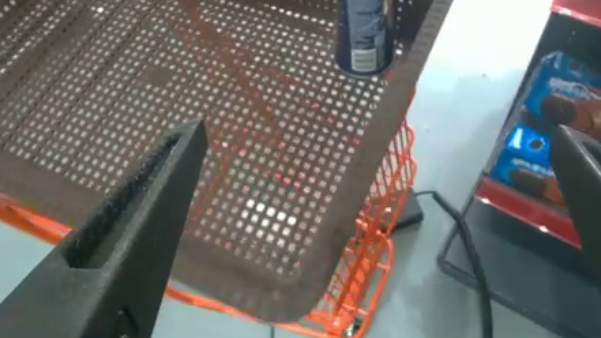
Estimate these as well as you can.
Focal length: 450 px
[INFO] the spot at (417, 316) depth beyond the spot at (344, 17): 0.589 metres
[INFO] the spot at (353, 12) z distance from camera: 0.381 metres
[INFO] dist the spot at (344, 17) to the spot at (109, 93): 0.272 metres
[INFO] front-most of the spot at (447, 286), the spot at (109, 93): the spot at (109, 93)
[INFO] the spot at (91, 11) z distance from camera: 0.555 metres
